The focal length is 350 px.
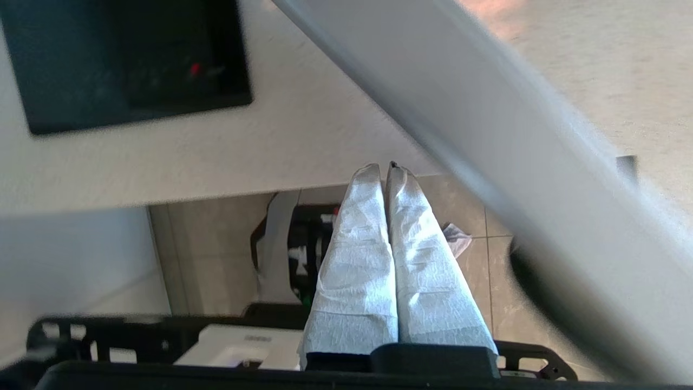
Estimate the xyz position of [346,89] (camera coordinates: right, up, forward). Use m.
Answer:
(-0.002, 0.112, 0.373)

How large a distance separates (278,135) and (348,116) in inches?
3.21

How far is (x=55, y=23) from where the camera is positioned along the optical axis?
400 mm

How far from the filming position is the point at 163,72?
39.2 centimetres

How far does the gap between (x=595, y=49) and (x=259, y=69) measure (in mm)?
338

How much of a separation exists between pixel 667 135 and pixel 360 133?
302mm

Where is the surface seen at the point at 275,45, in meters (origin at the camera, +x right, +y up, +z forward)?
(-0.078, 0.159, 0.372)

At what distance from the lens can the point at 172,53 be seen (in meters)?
0.386

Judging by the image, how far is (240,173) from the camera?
40.7 centimetres

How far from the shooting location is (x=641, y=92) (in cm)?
33.6

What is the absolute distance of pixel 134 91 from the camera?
0.402 meters

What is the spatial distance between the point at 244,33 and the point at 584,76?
0.349 m

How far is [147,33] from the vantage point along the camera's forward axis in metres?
0.386

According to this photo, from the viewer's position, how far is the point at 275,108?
0.386m

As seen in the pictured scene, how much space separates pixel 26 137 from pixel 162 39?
0.230 meters

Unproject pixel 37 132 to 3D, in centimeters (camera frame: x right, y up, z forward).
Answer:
(-39.0, 7.8, 43.3)

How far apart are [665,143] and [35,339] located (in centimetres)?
77.2

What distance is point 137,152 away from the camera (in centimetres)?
41.9
